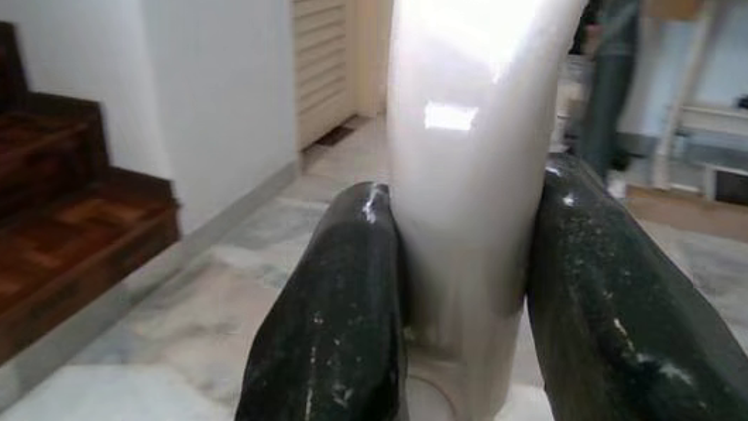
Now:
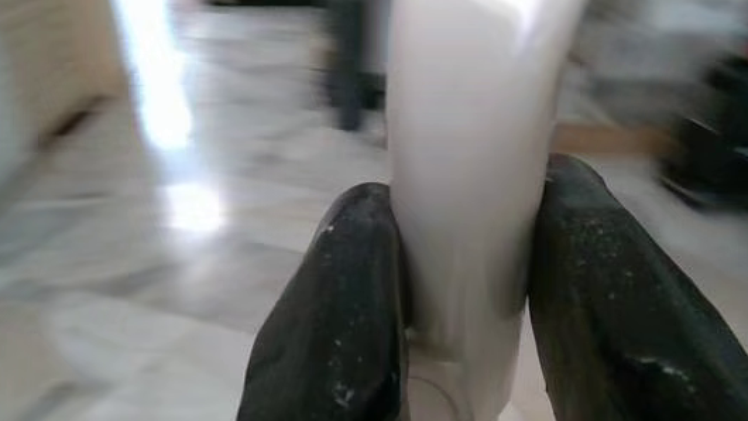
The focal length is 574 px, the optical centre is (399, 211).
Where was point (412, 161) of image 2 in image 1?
moved
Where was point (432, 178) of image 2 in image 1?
moved
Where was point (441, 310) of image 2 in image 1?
moved
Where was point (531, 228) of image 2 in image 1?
on the gripper
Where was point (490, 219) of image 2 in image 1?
moved
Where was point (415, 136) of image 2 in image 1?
moved
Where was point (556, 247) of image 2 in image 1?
on the gripper
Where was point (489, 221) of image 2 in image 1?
moved
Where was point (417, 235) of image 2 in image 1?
moved
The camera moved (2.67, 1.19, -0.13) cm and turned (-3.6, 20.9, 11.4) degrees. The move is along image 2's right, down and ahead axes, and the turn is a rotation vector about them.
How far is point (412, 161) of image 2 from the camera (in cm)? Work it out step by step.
In image 1: it moved, so can't triangulate
Depth by eye ≈ 7.2 cm
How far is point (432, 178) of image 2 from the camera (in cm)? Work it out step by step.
In image 1: it moved, so can't triangulate
Depth by eye ≈ 7.1 cm
